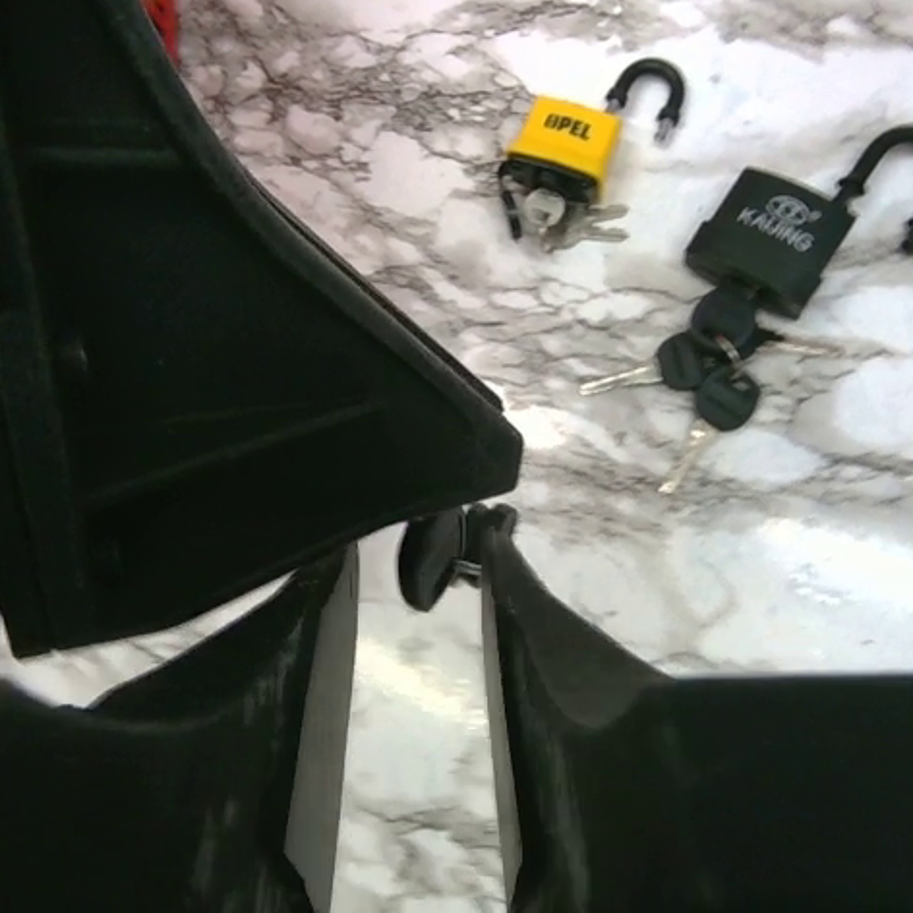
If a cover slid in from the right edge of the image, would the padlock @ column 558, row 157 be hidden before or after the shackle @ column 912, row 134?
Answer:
after
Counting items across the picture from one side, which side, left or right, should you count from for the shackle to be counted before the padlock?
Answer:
right
